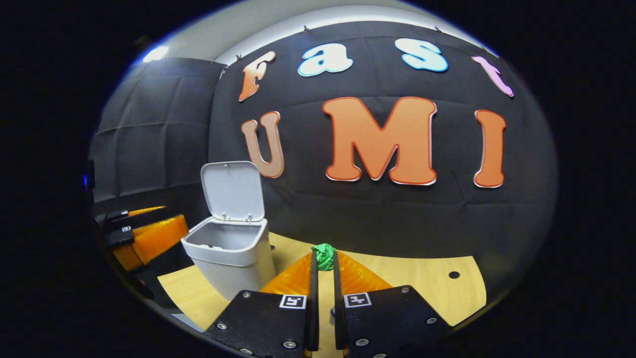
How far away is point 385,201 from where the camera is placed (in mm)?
480

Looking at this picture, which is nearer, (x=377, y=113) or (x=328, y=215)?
(x=377, y=113)

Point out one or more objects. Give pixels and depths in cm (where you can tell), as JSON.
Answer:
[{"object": "garbage bin", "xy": [229, 254], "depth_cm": 24.8}, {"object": "tabletop", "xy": [428, 289]}, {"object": "crumpled paper", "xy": [324, 255], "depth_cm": 13.3}]

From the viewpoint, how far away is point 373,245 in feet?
1.835

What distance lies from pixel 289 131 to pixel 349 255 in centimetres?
61.9

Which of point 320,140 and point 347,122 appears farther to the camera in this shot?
point 320,140

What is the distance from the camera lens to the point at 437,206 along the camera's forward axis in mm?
405

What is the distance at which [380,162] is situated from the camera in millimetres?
447

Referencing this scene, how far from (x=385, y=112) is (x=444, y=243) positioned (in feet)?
1.879

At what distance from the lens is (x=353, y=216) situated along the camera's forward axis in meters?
0.552

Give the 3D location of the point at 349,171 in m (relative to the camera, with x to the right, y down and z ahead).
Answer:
(0.100, -0.041, 0.501)

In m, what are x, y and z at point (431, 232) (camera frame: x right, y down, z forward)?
(0.402, 0.201, 0.438)

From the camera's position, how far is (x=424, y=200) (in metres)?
0.422

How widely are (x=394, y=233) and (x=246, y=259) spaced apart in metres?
0.487

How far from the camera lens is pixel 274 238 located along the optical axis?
765mm

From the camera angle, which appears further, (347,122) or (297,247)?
(297,247)

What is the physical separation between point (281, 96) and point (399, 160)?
52.6cm

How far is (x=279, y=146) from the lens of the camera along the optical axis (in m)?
0.585
